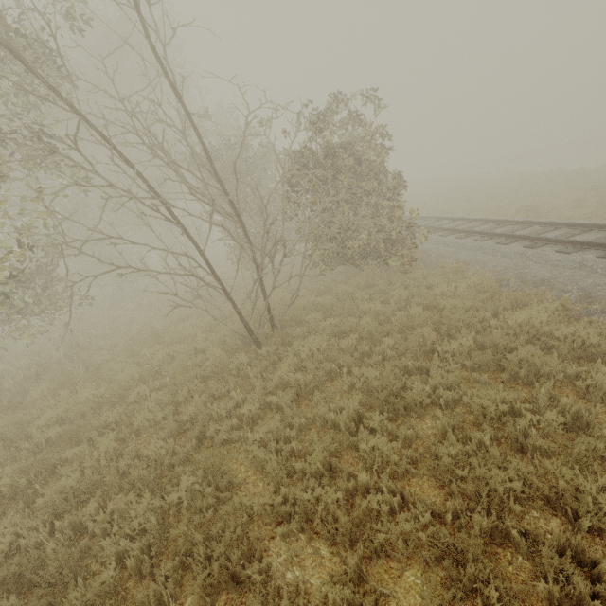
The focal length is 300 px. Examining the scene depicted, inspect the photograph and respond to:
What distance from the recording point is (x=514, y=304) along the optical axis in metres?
6.68

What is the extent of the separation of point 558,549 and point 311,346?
466 cm

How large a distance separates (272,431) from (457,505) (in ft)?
8.83

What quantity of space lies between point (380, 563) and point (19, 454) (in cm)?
683

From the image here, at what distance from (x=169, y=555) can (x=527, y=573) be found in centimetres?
392

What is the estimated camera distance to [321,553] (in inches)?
136

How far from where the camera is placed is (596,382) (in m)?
4.58

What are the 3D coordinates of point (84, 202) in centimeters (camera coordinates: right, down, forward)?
(-1077, -497, 1495)

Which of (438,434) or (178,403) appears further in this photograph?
(178,403)

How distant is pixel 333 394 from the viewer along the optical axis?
5.88 m

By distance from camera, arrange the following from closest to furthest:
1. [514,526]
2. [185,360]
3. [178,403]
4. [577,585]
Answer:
[577,585], [514,526], [178,403], [185,360]

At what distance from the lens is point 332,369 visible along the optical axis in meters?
6.40

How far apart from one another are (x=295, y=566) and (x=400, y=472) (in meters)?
1.63

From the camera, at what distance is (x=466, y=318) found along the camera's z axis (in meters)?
6.39

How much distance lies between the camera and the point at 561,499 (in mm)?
3189

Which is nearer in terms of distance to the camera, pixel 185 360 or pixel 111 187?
pixel 111 187

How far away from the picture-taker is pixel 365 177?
30.6ft

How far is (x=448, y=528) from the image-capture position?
3.37m

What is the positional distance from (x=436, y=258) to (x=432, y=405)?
23.3 feet

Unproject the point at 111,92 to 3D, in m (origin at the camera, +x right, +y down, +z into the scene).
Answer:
(-11.82, -12.98, 18.67)

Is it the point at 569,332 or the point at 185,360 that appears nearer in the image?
the point at 569,332

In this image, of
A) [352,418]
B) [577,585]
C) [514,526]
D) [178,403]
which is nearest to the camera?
[577,585]

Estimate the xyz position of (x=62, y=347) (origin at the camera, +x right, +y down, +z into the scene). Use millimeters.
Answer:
(-8535, 1599, 10773)
